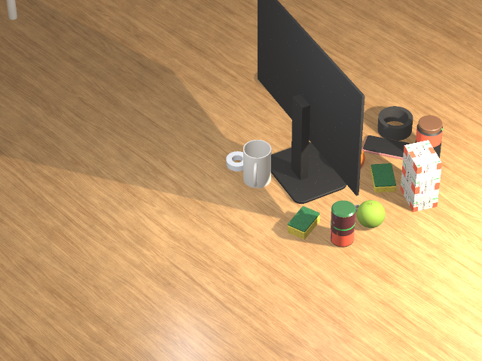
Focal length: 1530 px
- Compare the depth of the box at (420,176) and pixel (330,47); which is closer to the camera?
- the box at (420,176)
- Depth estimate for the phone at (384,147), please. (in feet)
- 15 ft
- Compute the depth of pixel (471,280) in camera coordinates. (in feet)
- 13 ft
